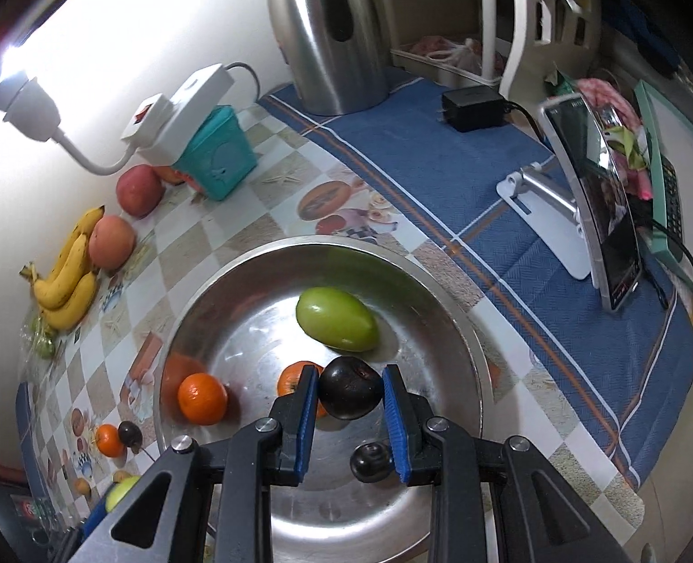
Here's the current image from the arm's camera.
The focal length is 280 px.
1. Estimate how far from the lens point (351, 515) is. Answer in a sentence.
The camera is separated from point (351, 515) by 13.2 centimeters.
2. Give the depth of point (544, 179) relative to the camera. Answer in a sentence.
Seen from the camera, point (544, 179) lies at a depth of 18.2 centimeters.
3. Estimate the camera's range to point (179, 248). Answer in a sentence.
Judging by eye, point (179, 248) is 25.8 centimeters from the camera.
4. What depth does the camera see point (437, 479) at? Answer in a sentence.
The camera sees point (437, 479) at a depth of 6.0 centimeters.
